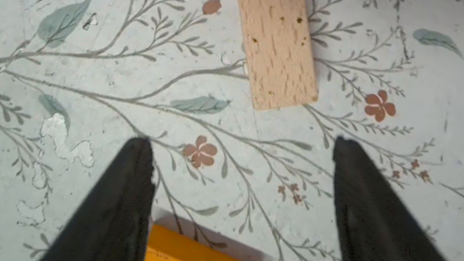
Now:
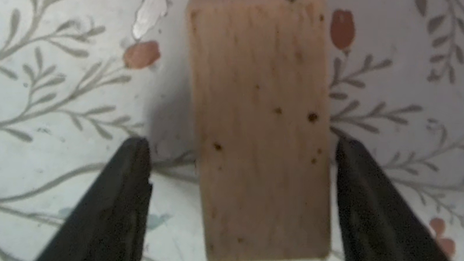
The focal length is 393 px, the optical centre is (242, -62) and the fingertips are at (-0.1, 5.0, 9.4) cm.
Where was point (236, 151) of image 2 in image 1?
[263, 42]
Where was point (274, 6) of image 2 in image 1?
out of view
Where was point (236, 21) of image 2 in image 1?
out of view
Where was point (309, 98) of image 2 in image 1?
[296, 9]
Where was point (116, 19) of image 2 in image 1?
out of view
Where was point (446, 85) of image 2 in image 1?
[373, 9]
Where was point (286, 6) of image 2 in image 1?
out of view
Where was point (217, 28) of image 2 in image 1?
out of view
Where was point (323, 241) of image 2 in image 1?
[313, 90]
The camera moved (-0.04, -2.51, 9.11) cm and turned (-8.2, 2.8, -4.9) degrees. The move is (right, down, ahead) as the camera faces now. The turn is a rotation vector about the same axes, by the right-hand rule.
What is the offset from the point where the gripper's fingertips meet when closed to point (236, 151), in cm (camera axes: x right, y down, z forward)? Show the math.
Match in image 1: (263, 42)
Lens distortion: small
Without the rotation = (263, 42) rotated by (8.2, -2.8, 4.9) degrees = (237, -16)
Disparity in y = -16 - 151 = -167 px
Pixels from centre = -16 - (-62) = 46 px
Depth = (focal length * move down - pixels from centre * move ahead) / disparity = (393 * (-2.51) - 46 * 9.11) / (-167) = (-986.43 - 419.06) / (-167) = -1405.49 / (-167) = 8.4 cm
Right of the camera: about -0.1 cm
Down from the camera: about 4.3 cm
From the fingertips = (right, down, depth) - fingertips = (-0.1, 4.3, 8.4) - (-0.1, 5.0, 9.4) = (0.0, -0.7, -1.0) cm
Is that point where the fingertips would close? maybe
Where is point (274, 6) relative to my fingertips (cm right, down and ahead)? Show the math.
Match in image 1: out of view, so can't triangulate
Estimated depth: about 7.9 cm
Right of the camera = (x - centre x) * depth / focal length = (274 - 242) * 7.9 / 393 = 0.6 cm
Down from the camera = (y - centre y) * depth / focal length = (6 - (-62)) * 7.9 / 393 = 1.4 cm
From the fingertips = (right, down, depth) - fingertips = (0.6, 1.4, 7.9) - (-0.1, 5.0, 9.4) = (0.7, -3.6, -1.5) cm
Is that point where the fingertips would close? no
